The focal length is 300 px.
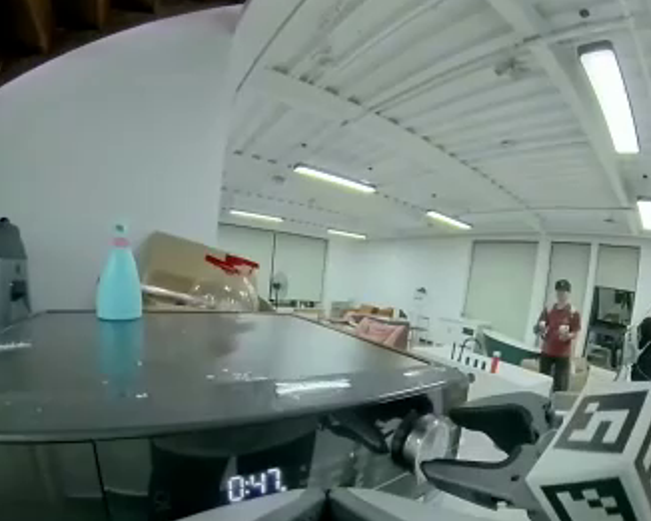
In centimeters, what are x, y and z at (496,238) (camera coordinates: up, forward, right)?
(48.4, 492.1, 291.3)

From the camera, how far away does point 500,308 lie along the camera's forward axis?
465.6cm

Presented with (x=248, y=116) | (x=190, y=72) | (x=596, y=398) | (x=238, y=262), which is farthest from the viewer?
(x=248, y=116)

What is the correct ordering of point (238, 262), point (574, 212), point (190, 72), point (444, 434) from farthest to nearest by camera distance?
point (574, 212), point (190, 72), point (238, 262), point (444, 434)

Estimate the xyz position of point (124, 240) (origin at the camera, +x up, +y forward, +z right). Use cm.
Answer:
(5.2, 50.4, -36.2)

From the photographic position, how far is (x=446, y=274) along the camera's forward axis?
5090 mm

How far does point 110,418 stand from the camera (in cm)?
14.3

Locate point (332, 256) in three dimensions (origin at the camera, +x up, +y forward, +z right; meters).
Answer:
(0.085, 6.086, 0.137)

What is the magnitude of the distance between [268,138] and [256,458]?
3.873 m

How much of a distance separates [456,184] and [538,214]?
154.3 cm

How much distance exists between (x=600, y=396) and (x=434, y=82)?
2.709m

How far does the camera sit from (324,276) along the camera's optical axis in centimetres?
616.0

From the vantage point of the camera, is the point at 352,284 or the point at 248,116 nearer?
the point at 248,116

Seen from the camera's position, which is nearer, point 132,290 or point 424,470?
point 424,470

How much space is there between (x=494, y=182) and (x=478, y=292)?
1.885 meters

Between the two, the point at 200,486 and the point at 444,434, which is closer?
the point at 200,486

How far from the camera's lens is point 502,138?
2.862 metres

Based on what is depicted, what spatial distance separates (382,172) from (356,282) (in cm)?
224.8

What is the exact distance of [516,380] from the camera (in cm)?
234.6

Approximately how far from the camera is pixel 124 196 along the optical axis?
4.534 feet

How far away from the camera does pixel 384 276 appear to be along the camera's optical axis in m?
5.592

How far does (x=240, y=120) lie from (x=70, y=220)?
2397 mm

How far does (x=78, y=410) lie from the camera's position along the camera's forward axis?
144 millimetres
